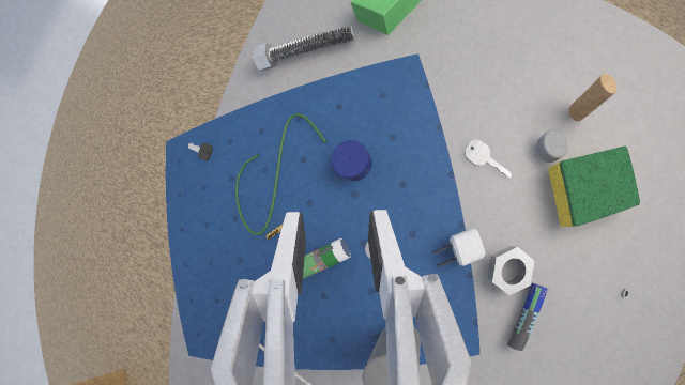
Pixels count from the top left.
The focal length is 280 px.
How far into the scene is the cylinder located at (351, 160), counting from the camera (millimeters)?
265 millimetres.

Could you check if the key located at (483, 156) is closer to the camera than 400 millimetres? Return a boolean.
True

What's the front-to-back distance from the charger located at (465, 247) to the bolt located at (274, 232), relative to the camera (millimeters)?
72 millimetres.

